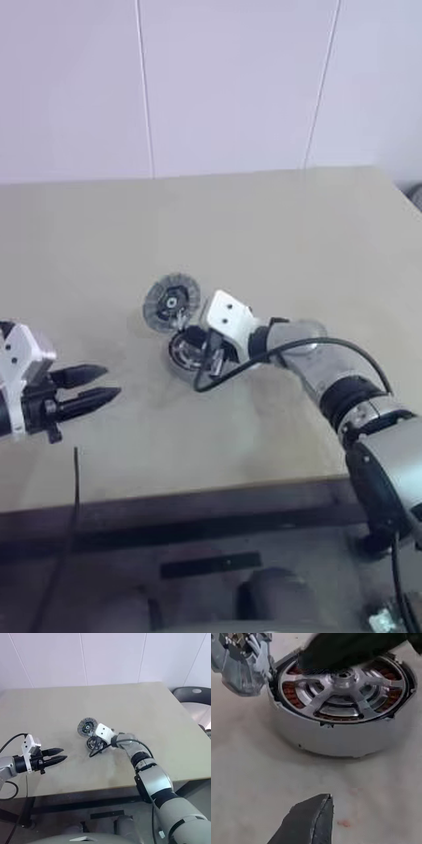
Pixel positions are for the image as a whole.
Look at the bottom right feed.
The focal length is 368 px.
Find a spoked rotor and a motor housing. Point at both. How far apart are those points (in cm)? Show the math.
Spoked rotor: at (338, 695), depth ~ 21.1 cm
Motor housing: at (338, 737), depth ~ 19.7 cm
Difference in the image plane ~ 2.6 cm
Depth difference = 21.1 - 19.7 = 1.4 cm
Straight-line distance = sqrt(difference in the image plane**2 + depth difference**2) = sqrt(2.6**2 + 1.4**2) = 3.0 cm
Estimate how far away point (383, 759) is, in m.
0.209
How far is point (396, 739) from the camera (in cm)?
21.8
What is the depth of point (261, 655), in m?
0.165
